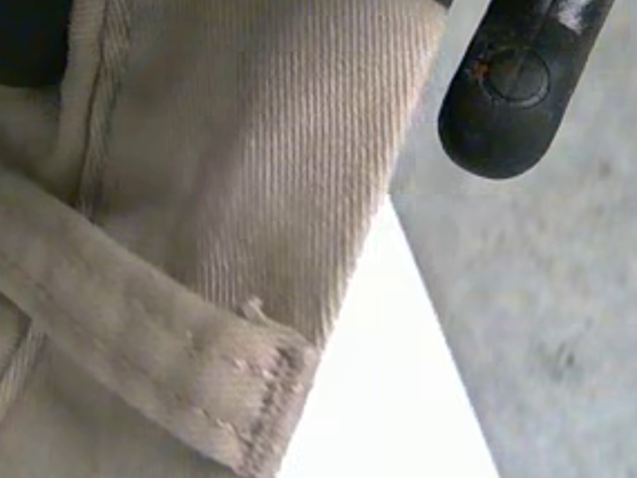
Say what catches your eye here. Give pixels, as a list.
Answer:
- waistband (193, 3)

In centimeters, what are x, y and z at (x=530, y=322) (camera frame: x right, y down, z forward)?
(15.0, 5.8, 65.4)

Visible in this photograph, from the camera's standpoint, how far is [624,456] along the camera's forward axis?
63.0 centimetres

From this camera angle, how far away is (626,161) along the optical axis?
624mm

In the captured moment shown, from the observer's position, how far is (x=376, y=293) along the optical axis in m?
0.603

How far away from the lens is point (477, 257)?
2.200 feet

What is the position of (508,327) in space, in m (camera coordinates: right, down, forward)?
(0.135, 0.062, 0.662)

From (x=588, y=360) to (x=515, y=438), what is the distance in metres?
0.078

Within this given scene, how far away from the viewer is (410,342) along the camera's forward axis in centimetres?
61.8

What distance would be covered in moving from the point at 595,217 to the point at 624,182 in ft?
0.102

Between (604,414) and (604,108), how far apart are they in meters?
0.210

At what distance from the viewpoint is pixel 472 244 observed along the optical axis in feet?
2.206

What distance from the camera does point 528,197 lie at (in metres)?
0.653

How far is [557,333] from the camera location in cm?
64.7

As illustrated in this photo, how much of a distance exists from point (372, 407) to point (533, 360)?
17.1cm
